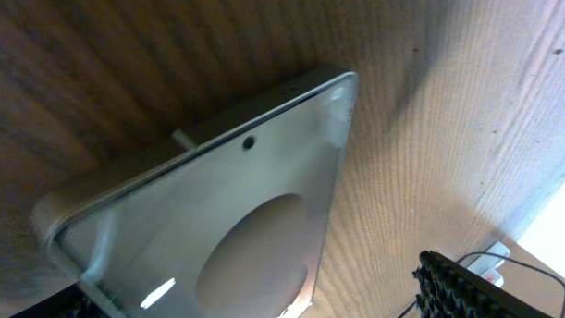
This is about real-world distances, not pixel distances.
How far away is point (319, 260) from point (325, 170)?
80mm

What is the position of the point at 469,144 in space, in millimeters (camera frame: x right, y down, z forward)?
(122, -9, 191)

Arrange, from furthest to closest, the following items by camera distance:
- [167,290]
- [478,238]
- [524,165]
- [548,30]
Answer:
[478,238]
[524,165]
[548,30]
[167,290]

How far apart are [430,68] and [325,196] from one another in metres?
0.066

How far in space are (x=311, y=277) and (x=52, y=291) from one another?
0.125m

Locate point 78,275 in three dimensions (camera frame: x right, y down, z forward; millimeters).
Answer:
(-43, 25, 63)

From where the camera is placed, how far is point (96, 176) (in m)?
0.068

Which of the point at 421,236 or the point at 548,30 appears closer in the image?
the point at 548,30

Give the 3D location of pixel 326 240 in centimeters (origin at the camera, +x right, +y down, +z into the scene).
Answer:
(2.4, 4.5, 16.4)

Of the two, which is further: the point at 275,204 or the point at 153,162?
the point at 275,204

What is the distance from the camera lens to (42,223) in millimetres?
66

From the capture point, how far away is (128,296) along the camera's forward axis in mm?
75

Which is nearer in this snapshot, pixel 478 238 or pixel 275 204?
pixel 275 204

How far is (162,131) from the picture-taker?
0.074 m

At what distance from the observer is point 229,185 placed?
0.254 ft

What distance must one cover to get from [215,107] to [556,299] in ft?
3.663

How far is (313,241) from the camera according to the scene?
0.145m

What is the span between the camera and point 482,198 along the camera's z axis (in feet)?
0.995

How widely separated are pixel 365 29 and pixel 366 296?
0.276 metres

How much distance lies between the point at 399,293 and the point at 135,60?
421 millimetres

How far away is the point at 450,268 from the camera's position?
78 millimetres

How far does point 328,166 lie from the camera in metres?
0.111

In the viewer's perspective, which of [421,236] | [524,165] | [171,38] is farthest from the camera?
[524,165]
